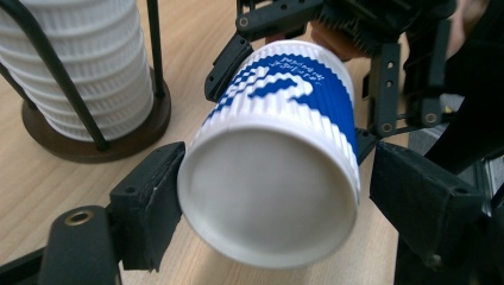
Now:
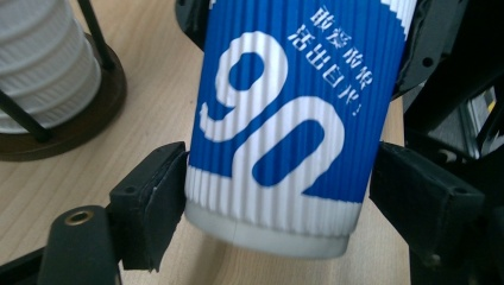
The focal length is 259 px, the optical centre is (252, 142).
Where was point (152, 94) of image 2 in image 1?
[190, 122]
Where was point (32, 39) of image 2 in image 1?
[119, 78]
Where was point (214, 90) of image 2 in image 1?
moved
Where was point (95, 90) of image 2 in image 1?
[147, 114]
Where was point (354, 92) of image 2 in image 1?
moved
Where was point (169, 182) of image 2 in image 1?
on the gripper
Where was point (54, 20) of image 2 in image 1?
[135, 65]
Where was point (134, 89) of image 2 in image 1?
[176, 116]
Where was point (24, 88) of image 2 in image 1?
[102, 110]
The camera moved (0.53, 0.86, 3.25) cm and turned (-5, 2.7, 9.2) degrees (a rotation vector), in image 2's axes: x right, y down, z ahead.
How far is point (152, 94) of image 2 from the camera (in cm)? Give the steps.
In image 1: (190, 122)
Lens distortion: small
With the camera's turn undone = (190, 122) rotated by (5, -2.7, -9.2) degrees = (172, 110)
Disparity in x = 172 − 152 = 20 px
Pixels from centre = 172 − 252 = -80 px
Depth = (focal length × move right − pixels from centre × move ahead) / disparity = (259 × 0.53 − (-80) × 3.25) / 20 = (137.27 − (-260)) / 20 = 397.27 / 20 = 19.9 cm
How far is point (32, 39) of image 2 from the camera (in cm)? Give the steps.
In image 1: (119, 78)
Lens distortion: small
With the camera's turn undone = (119, 78) rotated by (5, -2.7, -9.2) degrees = (89, 76)
Disparity in x = 89 − 32 = 57 px
Pixels from centre = 89 − 252 = -163 px
Depth = (focal length × move right − pixels from centre × move ahead) / disparity = (259 × 0.53 − (-163) × 3.25) / 57 = (137.27 − (-529.75)) / 57 = 667.02 / 57 = 11.7 cm
